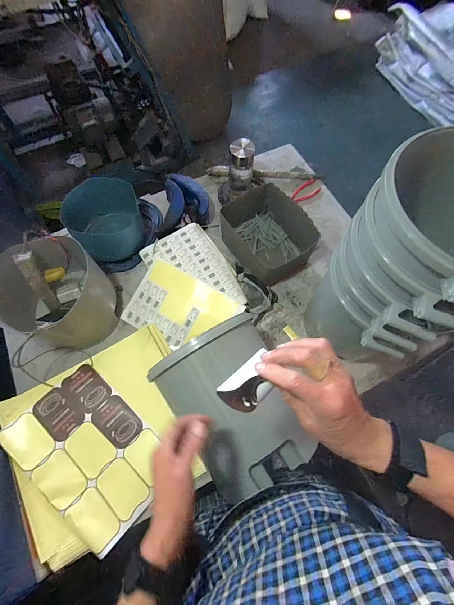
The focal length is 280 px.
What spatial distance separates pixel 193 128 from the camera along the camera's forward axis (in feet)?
5.201

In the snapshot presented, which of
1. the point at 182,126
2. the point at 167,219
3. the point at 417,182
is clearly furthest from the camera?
the point at 182,126

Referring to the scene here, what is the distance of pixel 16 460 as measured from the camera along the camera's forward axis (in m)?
0.585

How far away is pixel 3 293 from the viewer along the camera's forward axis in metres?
0.597

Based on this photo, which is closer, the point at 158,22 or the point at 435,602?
the point at 435,602

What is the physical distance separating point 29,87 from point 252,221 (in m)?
1.905

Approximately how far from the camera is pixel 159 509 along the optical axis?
28.9cm

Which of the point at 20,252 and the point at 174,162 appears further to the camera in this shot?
the point at 174,162

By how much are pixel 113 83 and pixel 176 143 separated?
1.745 ft

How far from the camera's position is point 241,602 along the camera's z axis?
22.8 cm

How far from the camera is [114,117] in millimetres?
1528

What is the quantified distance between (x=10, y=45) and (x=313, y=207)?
6.603ft

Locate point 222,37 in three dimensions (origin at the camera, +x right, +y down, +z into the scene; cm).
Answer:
(-2.2, -128.6, 136.8)

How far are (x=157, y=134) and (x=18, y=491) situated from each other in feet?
5.438

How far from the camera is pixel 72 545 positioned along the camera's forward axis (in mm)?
555

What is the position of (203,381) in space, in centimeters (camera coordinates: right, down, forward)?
(-3.7, 12.7, 45.3)

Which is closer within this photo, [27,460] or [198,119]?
[27,460]

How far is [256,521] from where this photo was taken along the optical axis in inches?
13.99

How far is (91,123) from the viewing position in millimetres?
1490

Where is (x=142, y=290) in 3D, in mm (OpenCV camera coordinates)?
(-225, -31, 749)

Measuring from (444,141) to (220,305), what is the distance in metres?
0.516

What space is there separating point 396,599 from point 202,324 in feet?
1.894

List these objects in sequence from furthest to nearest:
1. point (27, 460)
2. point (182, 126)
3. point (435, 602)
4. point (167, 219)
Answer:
point (182, 126) > point (167, 219) > point (27, 460) > point (435, 602)
